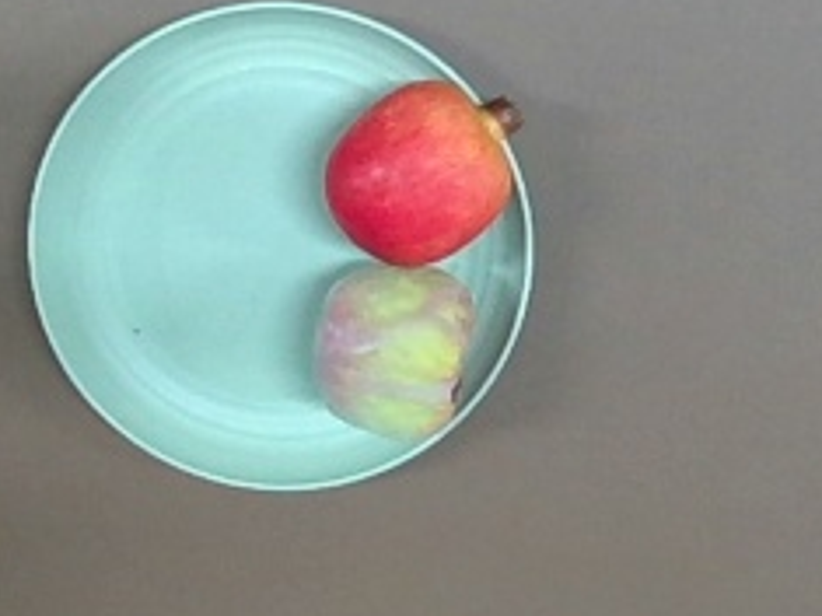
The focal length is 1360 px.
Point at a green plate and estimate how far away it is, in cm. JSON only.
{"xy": [190, 250], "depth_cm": 62.0}
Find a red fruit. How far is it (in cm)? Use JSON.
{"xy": [421, 166], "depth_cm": 52.8}
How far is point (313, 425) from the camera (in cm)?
63.4
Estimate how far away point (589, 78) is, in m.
0.605
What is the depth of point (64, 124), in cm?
58.9
